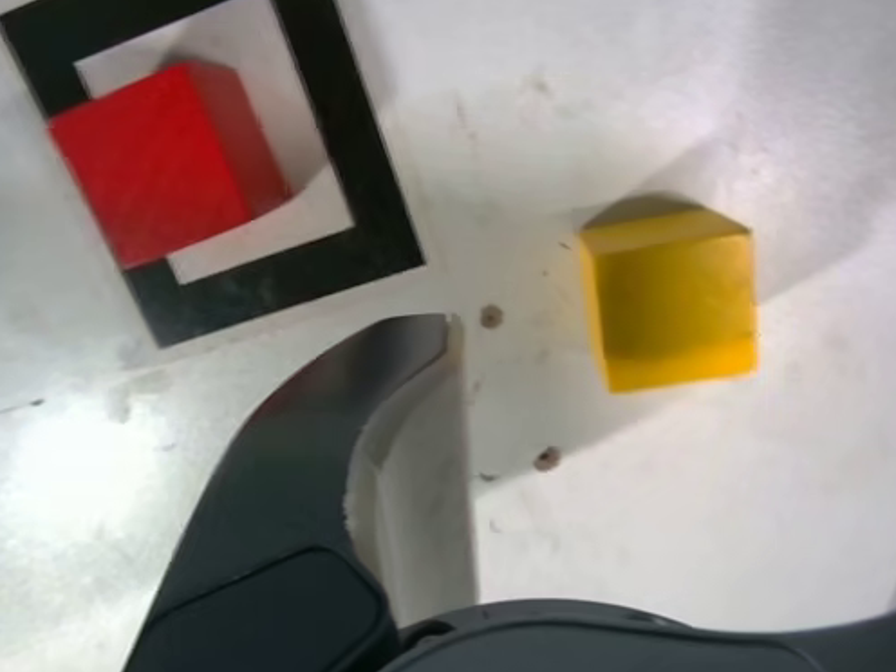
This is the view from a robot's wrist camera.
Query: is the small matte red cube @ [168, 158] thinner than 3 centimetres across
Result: No.
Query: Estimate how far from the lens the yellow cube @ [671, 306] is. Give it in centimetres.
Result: 18.2 centimetres.
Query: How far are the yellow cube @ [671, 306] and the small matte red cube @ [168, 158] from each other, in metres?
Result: 0.133 metres.
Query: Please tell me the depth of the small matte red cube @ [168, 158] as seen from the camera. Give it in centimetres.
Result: 17.5 centimetres.
